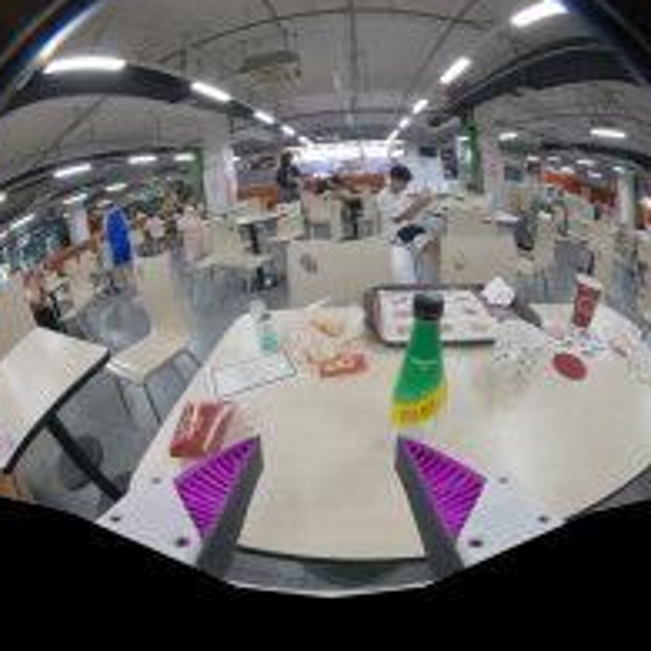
**Distance between the counter at (525, 462) and the green bottle at (422, 368) please**
It comes to 21.8 cm.

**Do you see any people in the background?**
Yes, a few.

**Camera distance of the spot at (445, 562)?**
The depth is 5.8 cm.

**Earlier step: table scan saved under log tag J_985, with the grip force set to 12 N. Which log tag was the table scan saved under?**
J_985

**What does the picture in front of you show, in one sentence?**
It shows a gripper over a cluttered table in a busy-looking indoor eating area.

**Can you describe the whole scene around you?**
I am at a pale table in a large dining hall, with my two purple-ridged gripper fingers reaching over it. The table is scattered with food wrappers, cups, bottles and a tray. Beyond it are many cream chairs and tables, with a few people under rows of bright ceiling lights.

**in the picture how much farther away the spot at (482, 302) is than the counter at (525, 462)**
40.8 cm, approximately.

**Need depth of the spot at (205, 412) from the camera.**
About 40.2 cm from the camera.

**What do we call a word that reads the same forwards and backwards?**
A word that reads the same both ways is called a palindrome.

